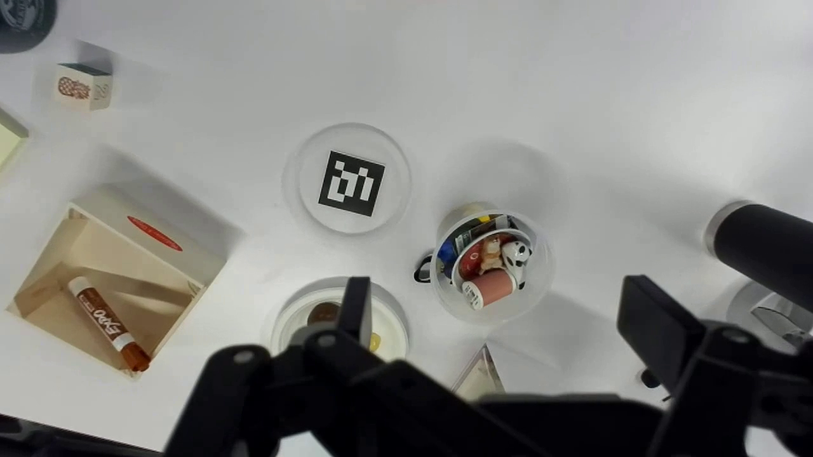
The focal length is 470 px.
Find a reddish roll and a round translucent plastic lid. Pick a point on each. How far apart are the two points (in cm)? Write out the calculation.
Reddish roll: at (494, 287), depth ≈ 43.3 cm
Round translucent plastic lid: at (350, 181), depth ≈ 46.8 cm
Offset in the image plane ≈ 17.2 cm
Depth offset = 46.8 − 43.3 = 3.5 cm
Straight-line distance = √(offset in the image plane² + depth offset²) = √(17.2² + 3.5²) = 17.6 cm
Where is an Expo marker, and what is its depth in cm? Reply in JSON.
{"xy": [108, 320], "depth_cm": 45.0}
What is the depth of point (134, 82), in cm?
42.3
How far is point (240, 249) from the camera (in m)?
0.484
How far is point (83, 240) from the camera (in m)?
0.465
